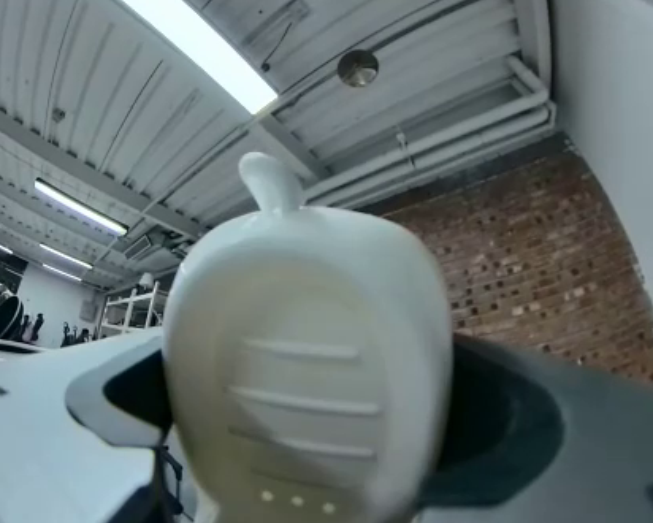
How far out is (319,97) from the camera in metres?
1.32

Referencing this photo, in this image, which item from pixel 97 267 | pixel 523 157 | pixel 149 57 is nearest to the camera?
pixel 149 57

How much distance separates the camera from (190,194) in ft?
7.29

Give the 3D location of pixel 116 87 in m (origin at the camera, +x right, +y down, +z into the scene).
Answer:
(-1.456, -1.141, 1.006)

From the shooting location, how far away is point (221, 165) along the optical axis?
1.87 metres

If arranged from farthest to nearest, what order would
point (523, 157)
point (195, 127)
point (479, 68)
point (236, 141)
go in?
point (236, 141), point (195, 127), point (523, 157), point (479, 68)

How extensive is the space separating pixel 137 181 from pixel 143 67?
53.78 inches

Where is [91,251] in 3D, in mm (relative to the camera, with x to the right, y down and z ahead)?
(-4235, 15, 3211)

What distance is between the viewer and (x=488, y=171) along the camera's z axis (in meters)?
1.43

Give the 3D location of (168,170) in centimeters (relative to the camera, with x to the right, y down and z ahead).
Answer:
(-147.9, -81.0, 184.3)

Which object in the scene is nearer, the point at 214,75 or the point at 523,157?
the point at 214,75

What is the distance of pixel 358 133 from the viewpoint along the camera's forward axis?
63.90 inches

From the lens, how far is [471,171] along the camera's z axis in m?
1.50

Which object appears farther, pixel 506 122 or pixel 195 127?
pixel 195 127

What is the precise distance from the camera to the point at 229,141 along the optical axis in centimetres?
158.5

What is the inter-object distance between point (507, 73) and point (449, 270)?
1.40 m

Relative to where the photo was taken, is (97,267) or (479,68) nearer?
(479,68)

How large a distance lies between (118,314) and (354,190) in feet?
14.93

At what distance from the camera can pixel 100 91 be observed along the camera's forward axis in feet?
3.25

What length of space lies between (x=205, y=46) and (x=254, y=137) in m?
0.91

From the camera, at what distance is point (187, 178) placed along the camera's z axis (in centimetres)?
198.8

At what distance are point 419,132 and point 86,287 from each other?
6.25 meters

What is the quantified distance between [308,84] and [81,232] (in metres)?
4.11
